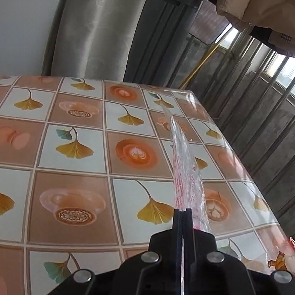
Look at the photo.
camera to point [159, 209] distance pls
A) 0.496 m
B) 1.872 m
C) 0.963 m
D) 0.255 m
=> D) 0.255 m
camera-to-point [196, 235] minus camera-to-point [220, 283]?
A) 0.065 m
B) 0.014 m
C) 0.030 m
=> C) 0.030 m
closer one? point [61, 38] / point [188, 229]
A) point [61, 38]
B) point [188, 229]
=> B) point [188, 229]
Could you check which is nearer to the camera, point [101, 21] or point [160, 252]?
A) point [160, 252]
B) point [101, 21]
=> A) point [160, 252]
